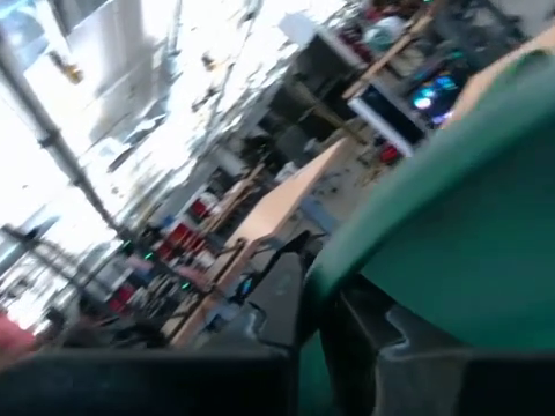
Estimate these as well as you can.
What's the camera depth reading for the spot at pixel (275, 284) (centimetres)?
about 8 cm
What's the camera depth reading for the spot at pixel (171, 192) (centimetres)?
about 513 cm
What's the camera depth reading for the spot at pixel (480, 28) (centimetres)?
about 305 cm
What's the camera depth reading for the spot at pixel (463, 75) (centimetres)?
about 278 cm
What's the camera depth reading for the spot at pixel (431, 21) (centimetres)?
about 281 cm
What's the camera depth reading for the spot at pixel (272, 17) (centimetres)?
about 494 cm
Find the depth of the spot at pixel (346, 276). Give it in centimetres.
about 9 cm
